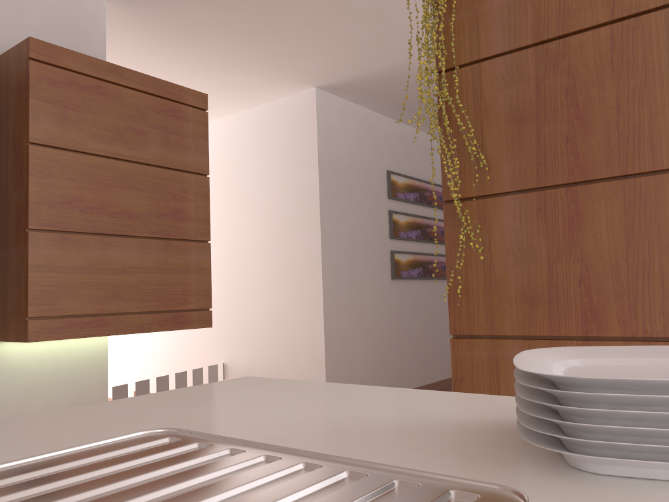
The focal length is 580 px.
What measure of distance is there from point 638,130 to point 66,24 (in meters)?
2.60

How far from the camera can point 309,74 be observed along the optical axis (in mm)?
4089

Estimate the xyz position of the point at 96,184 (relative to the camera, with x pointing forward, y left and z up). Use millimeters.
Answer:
(2467, 1014, 282)

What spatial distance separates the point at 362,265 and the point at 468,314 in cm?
297

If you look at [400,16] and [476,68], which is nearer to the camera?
[476,68]

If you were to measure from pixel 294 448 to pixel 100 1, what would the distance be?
3.08 m

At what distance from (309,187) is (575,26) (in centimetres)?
292

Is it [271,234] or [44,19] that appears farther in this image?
[271,234]

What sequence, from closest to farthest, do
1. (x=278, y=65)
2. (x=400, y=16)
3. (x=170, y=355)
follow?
1. (x=400, y=16)
2. (x=278, y=65)
3. (x=170, y=355)

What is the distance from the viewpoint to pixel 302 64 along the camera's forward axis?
3902 millimetres

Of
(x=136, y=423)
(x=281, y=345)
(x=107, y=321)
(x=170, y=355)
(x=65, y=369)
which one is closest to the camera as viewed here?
(x=136, y=423)

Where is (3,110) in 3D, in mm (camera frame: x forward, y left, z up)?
(2408, 1375, 585)

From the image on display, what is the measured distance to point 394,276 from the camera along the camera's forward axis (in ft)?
16.4

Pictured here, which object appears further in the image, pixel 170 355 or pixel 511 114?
pixel 170 355

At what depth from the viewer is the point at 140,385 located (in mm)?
3867

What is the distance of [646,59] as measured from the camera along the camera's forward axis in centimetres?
142

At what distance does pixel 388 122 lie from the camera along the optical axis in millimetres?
5127

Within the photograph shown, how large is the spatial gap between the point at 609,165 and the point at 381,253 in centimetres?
344

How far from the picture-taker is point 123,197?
8.42 ft

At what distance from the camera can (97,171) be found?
97.4 inches

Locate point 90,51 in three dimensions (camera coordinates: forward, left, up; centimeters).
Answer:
(290, 122, 100)

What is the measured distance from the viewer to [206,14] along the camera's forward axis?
3179 mm

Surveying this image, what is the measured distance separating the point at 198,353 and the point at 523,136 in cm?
401
